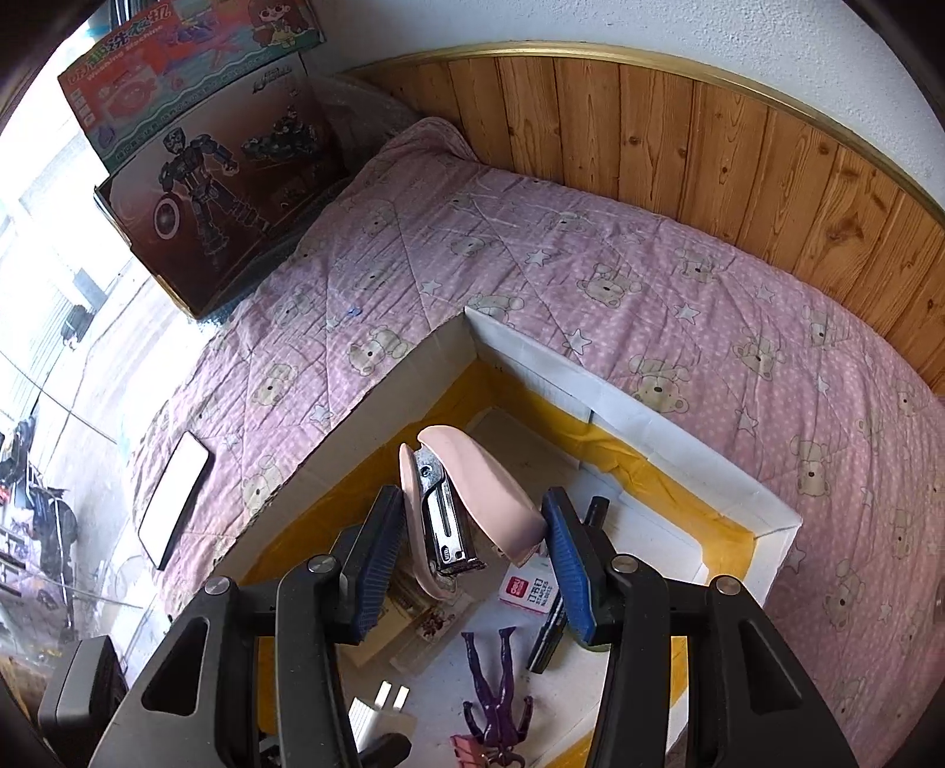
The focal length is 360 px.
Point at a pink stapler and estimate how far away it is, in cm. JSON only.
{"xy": [450, 478], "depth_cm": 12.3}
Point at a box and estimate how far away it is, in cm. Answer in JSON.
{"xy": [556, 425], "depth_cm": 22.8}
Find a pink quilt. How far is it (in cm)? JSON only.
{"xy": [746, 355], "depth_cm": 28.3}
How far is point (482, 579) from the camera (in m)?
0.238
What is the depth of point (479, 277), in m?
0.390
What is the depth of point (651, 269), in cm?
35.7
